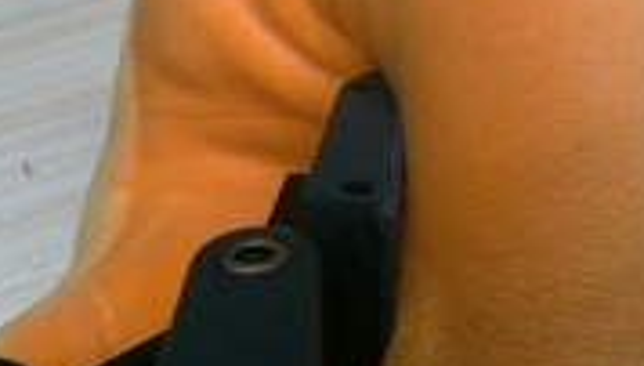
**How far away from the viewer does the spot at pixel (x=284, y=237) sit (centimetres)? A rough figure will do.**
8 cm.

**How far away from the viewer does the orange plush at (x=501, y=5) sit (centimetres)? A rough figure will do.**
9 cm.

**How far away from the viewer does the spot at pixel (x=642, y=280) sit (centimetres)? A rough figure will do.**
8 cm.

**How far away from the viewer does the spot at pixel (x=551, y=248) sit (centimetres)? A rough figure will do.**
8 cm.

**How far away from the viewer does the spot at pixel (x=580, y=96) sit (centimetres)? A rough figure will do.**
8 cm.

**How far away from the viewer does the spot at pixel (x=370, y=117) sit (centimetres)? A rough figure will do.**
10 cm.

